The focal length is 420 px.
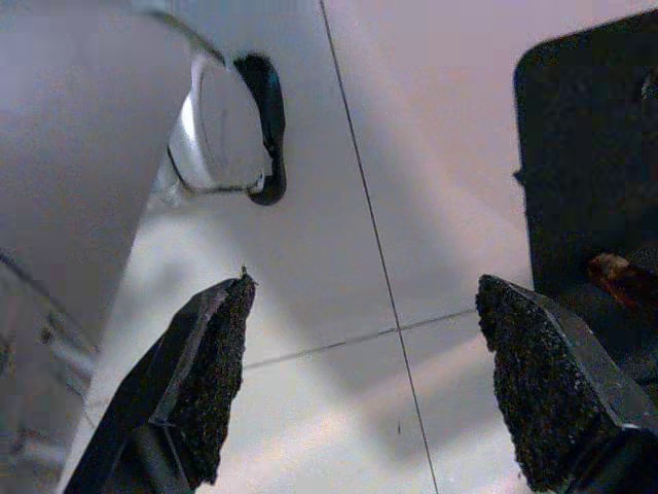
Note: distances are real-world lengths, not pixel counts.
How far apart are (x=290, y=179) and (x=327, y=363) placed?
32.6 centimetres

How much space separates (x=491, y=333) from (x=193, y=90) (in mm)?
166

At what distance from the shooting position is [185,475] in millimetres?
74

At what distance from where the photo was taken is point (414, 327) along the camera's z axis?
0.715 meters

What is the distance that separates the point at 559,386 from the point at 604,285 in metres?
0.689

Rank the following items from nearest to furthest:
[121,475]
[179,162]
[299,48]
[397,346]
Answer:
[121,475] < [179,162] < [299,48] < [397,346]

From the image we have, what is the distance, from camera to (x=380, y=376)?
73.9cm

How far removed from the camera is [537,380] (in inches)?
3.31

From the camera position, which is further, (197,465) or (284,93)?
(284,93)

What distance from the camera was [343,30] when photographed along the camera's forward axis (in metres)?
0.541

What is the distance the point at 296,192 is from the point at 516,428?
0.536 m

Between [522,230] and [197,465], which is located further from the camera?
[522,230]

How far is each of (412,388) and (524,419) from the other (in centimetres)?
71.5

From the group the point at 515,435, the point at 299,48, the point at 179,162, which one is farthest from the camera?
the point at 299,48

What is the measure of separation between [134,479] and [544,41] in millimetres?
670

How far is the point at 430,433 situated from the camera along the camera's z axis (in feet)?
2.568

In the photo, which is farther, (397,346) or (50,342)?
(397,346)

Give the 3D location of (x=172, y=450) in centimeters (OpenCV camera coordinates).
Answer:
(-2.6, 3.5, 7.0)

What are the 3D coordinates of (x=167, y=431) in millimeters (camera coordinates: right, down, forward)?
(-26, 30, 67)

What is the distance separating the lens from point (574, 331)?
0.263 feet

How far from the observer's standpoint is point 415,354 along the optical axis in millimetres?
734

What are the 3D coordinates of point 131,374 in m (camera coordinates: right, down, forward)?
(-0.035, 0.024, 0.074)

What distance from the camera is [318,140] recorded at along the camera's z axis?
586 mm
